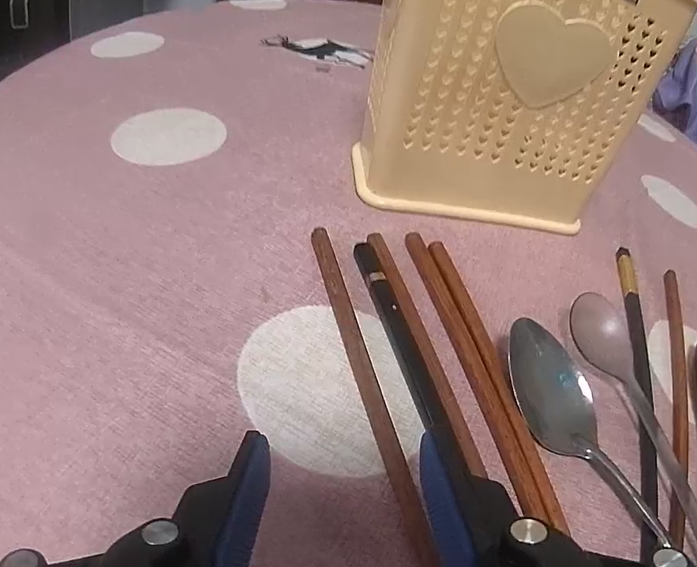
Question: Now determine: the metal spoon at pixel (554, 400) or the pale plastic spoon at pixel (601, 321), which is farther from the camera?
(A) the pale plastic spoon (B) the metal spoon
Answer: A

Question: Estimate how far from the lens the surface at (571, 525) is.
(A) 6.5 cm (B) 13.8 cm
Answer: B

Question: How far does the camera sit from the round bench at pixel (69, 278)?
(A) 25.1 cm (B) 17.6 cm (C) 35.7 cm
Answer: B

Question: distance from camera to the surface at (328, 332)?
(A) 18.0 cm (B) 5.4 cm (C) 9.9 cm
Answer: A

